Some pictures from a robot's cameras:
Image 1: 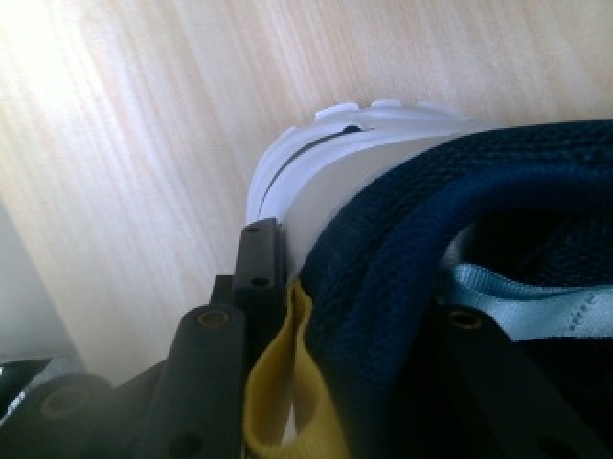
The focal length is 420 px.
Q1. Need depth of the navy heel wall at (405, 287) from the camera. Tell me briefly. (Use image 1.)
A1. The depth is 72 millimeters.

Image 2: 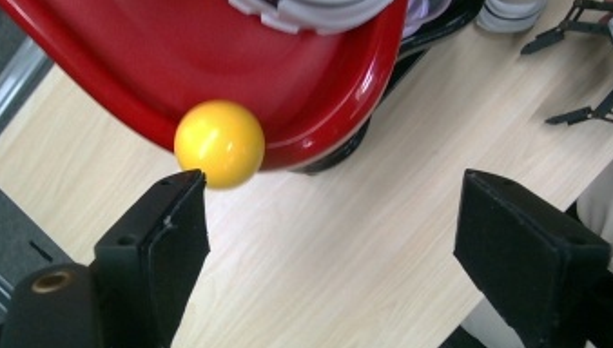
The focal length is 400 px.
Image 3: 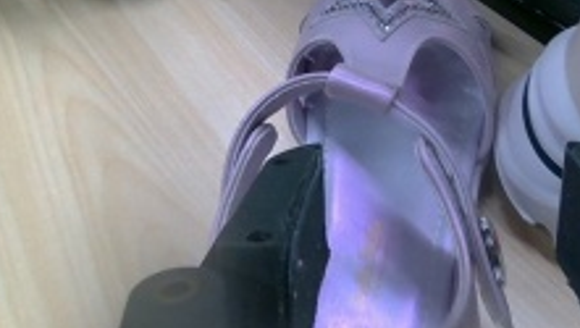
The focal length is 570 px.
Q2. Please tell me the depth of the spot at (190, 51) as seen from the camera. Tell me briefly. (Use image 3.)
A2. 257 millimeters from the camera.

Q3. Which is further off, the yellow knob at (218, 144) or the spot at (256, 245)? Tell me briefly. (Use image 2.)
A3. The spot at (256, 245) lies farther out.

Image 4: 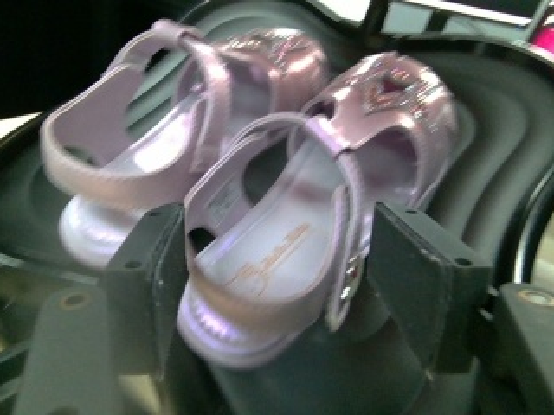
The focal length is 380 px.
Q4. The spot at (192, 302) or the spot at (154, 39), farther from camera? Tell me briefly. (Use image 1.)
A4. The spot at (192, 302), by depth.

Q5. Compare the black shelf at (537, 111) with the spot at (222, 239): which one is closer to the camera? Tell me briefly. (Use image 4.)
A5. The spot at (222, 239) sits closer.

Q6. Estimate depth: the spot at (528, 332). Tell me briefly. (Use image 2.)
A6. Estimated at 76 millimeters.

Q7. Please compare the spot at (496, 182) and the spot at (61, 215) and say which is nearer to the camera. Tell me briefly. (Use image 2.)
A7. Going with the spot at (496, 182).

